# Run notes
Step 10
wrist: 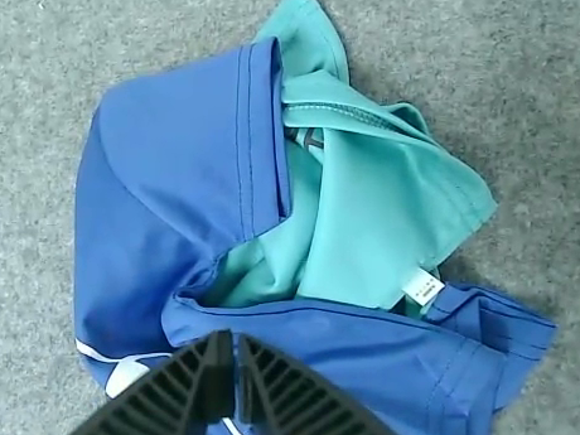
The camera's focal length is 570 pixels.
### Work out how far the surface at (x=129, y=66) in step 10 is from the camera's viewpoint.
34.8 centimeters

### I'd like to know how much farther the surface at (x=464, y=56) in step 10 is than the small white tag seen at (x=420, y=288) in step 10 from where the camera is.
4.2 centimeters

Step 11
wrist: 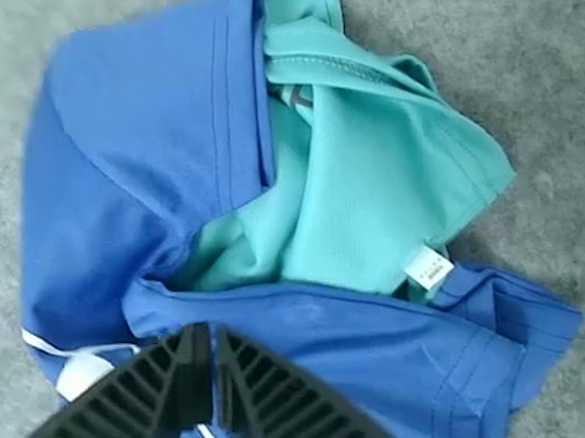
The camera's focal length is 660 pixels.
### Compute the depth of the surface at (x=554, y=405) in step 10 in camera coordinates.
26.8 centimeters

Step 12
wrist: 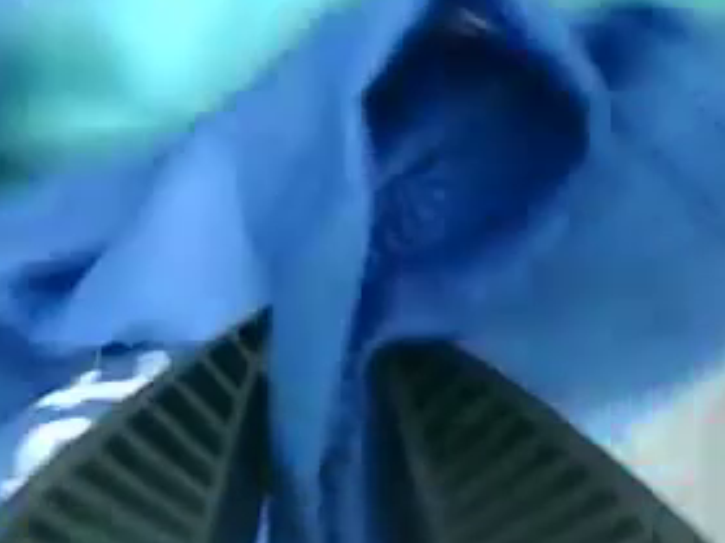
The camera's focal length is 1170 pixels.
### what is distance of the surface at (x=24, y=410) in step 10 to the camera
33.1 centimeters

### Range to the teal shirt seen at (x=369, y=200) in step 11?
25.7 centimeters

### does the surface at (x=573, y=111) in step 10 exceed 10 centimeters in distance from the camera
yes

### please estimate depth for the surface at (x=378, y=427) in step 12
11.9 centimeters

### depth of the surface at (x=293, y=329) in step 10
25.5 centimeters

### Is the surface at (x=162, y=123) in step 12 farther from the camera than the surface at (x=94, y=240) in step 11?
no

